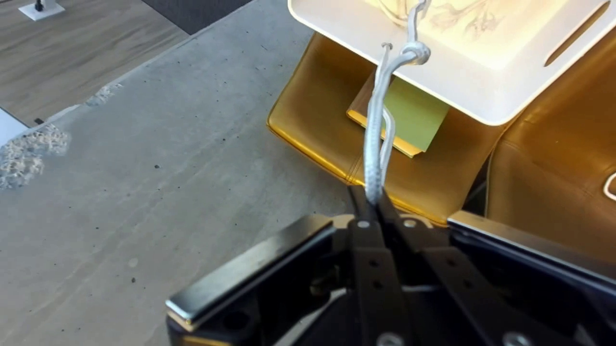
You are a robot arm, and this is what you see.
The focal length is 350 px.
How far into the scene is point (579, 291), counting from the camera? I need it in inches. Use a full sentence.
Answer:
Point (579, 291) has a depth from the camera of 3.8 inches.
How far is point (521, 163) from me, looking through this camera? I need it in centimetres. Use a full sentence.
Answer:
The range from the camera to point (521, 163) is 68.6 centimetres.
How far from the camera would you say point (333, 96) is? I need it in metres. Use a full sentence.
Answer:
In this image, the depth of point (333, 96) is roughly 0.642 metres.
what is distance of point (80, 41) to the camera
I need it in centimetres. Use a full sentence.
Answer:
Point (80, 41) sits 142.7 centimetres from the camera.
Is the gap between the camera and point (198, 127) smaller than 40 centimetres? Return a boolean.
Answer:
false
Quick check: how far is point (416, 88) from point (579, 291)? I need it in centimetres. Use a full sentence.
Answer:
A straight line from point (416, 88) to point (579, 291) would be 57.2 centimetres long.
